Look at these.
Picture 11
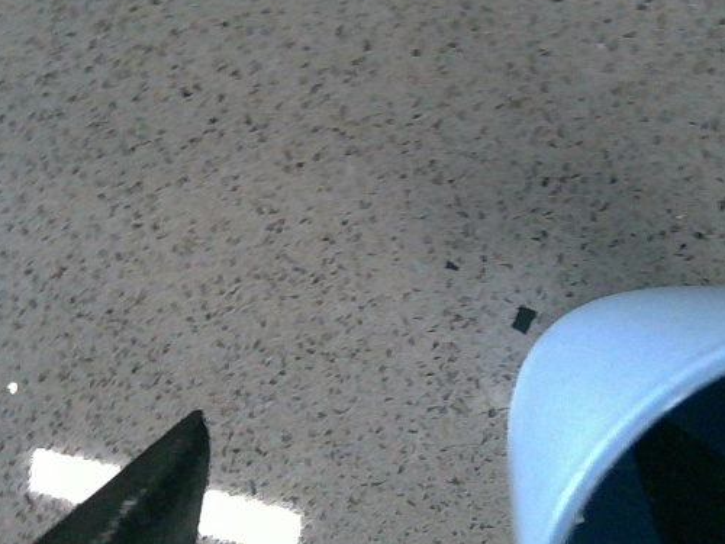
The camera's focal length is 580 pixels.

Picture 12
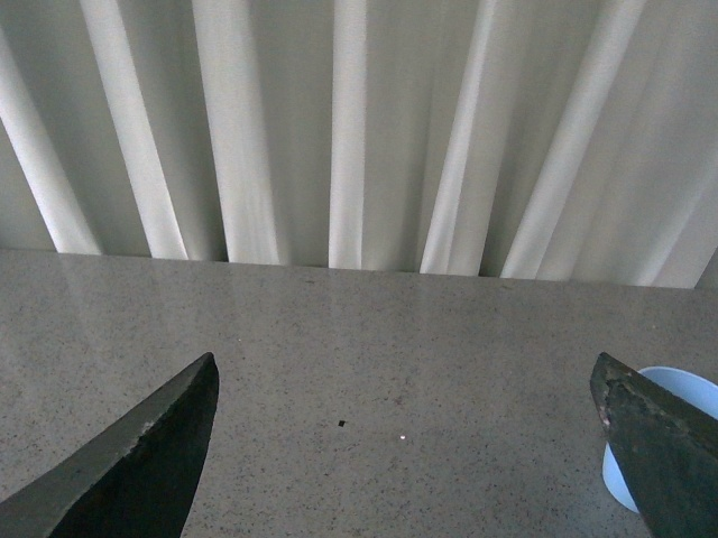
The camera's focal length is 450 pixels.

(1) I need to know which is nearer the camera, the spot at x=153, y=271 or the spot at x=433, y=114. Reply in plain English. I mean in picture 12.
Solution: The spot at x=433, y=114 is nearer the lens.
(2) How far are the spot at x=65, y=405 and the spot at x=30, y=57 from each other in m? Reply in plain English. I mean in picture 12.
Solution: roughly 0.419 m
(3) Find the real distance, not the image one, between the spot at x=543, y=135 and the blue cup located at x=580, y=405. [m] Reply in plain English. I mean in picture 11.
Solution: They're about 0.102 m apart.
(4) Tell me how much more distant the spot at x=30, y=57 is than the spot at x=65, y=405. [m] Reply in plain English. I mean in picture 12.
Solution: I'd say 0.099 m.
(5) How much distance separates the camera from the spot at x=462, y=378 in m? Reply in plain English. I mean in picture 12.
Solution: The camera is 0.480 m from the spot at x=462, y=378.
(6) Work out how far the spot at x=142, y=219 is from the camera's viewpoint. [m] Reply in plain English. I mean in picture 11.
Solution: Looks like 0.179 m.
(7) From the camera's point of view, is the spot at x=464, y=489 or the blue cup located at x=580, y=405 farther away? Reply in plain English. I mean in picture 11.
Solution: The spot at x=464, y=489 is further away.
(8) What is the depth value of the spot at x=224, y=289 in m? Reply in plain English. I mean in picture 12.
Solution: Depth: 0.615 m.
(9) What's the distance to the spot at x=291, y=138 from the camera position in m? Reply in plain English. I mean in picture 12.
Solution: The depth is 0.584 m.
